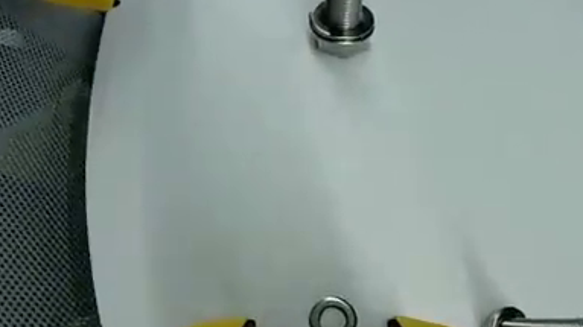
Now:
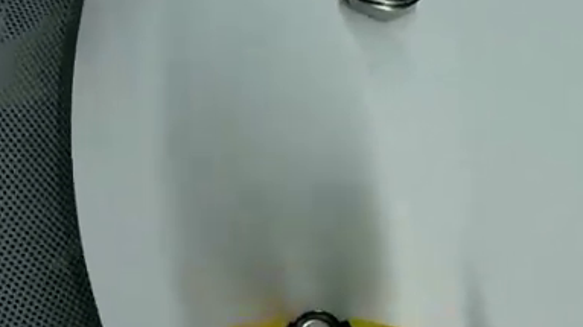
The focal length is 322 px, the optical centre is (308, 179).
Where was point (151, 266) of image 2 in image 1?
[161, 277]
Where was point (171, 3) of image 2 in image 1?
[175, 61]
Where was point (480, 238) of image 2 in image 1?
[462, 210]
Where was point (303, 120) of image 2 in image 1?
[293, 136]
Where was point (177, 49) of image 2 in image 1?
[183, 94]
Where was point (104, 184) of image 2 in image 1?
[117, 207]
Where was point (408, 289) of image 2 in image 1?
[408, 265]
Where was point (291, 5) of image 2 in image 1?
[273, 54]
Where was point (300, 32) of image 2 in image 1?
[283, 73]
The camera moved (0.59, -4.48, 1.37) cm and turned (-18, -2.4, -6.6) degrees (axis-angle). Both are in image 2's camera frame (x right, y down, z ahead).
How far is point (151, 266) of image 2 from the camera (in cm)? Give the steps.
Same point in image 1: (161, 277)
Lens distortion: too large to triangulate
Depth by eye ≈ 12.7 cm
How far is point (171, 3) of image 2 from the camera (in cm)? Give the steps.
Same point in image 1: (175, 61)
Lens distortion: too large to triangulate
Depth by eye ≈ 13.5 cm
